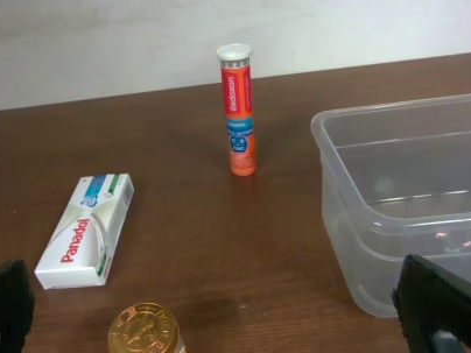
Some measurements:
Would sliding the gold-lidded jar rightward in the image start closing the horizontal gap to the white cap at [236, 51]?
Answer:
yes
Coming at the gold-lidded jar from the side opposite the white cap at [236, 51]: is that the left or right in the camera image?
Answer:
left
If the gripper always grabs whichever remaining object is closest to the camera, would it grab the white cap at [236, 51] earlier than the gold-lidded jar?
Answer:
no
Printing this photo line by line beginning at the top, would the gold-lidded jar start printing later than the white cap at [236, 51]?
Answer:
yes
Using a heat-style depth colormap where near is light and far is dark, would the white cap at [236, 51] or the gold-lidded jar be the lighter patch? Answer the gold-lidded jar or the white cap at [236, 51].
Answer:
the gold-lidded jar
